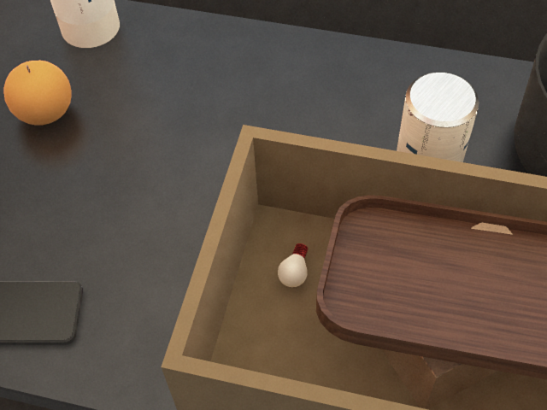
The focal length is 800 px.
Operator: Depth to the can at (438, 116), please. Reply in plain English.
Robot: It's about 80.1 centimetres away.
Operator: Depth to the bulb at (294, 267), please. Reply in plain English.
Robot: It's about 79.8 centimetres away.
Operator: Depth to the spot at pixel (364, 38), please. Reply in plain English.
Robot: It's about 101.7 centimetres away.
Operator: Depth to the spot at pixel (529, 158), please. Reply in plain English.
Robot: It's about 88.0 centimetres away.
Operator: Depth to the spot at pixel (413, 272), please. Reply in plain English.
Robot: It's about 70.3 centimetres away.
Operator: Depth to the spot at pixel (214, 94), please. Reply in plain English.
Robot: It's about 97.2 centimetres away.
Operator: how far the bulb at (294, 267) from the spot at pixel (364, 38)
Reply in plain English.
Robot: I'd say 36.3 centimetres.
Operator: Who's farther from the camera here, the spot at pixel (209, 209) or the spot at pixel (533, 278)? Reply in plain English.
Robot: The spot at pixel (209, 209) is the farther one.
